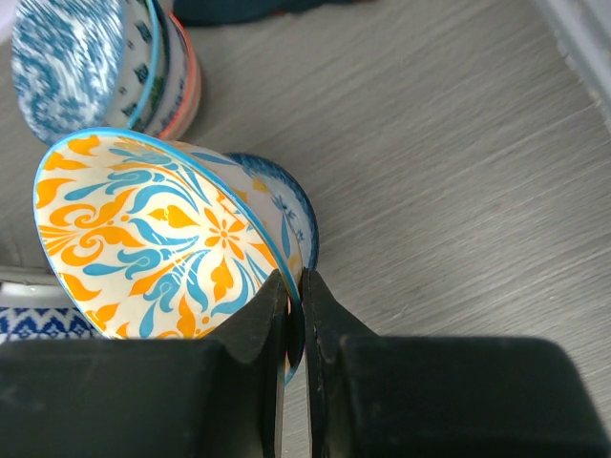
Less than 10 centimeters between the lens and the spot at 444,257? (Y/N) N
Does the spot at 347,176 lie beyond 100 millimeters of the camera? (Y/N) Y
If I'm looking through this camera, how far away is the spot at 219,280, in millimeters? 180
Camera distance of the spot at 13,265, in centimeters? 35.9
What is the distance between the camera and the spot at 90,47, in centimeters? 27.0
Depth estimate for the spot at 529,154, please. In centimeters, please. 25.6
